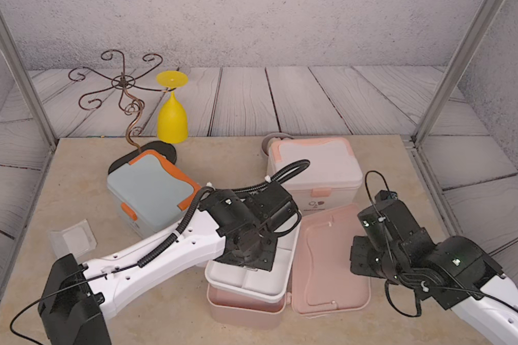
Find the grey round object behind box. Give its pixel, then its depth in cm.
(266, 138), 114.6 cm
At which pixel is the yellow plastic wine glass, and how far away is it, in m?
(173, 125), 0.983 m
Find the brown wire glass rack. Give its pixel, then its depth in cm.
(124, 82), 92.4 cm
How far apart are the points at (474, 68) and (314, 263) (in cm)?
69.2
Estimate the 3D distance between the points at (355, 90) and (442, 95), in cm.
24.0
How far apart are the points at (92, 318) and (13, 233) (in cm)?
76.4
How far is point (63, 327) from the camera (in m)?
0.471
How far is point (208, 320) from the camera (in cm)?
86.2
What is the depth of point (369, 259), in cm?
64.2
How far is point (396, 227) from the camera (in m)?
0.531
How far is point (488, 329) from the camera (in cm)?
45.3
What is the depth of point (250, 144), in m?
1.232
